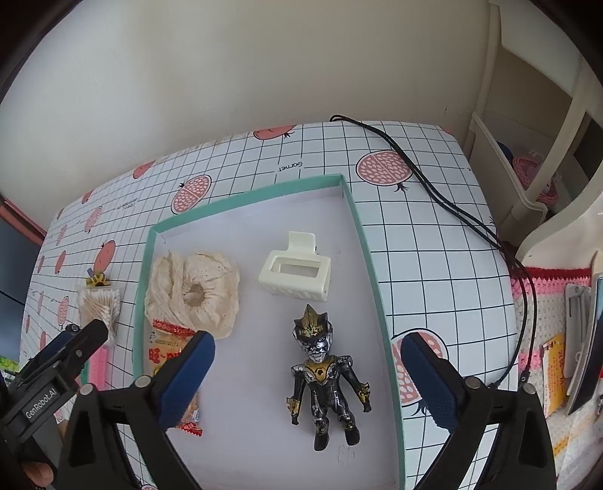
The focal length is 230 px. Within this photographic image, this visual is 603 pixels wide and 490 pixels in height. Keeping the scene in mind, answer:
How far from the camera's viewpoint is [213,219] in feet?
0.814

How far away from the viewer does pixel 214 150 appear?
12.93 inches

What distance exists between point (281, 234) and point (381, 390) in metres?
0.164

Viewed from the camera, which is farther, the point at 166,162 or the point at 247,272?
the point at 166,162

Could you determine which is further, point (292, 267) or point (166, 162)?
point (166, 162)

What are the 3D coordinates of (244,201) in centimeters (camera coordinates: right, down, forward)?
(-6.1, -6.5, 24.1)

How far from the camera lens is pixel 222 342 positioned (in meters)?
0.186

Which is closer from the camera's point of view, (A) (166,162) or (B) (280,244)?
(B) (280,244)

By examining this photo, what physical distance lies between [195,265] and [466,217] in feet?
0.901

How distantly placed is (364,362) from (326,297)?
0.061 meters

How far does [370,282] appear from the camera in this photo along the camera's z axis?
0.183m

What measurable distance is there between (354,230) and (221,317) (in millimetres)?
139

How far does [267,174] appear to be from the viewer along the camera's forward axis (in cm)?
26.9

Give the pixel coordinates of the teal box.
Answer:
(362, 233)

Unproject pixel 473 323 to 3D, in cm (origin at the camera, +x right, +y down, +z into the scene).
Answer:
(15.2, 5.4, 15.5)

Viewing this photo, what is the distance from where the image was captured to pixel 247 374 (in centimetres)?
16.9

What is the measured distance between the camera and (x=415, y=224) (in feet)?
0.674

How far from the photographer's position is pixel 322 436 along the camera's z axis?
0.403 ft
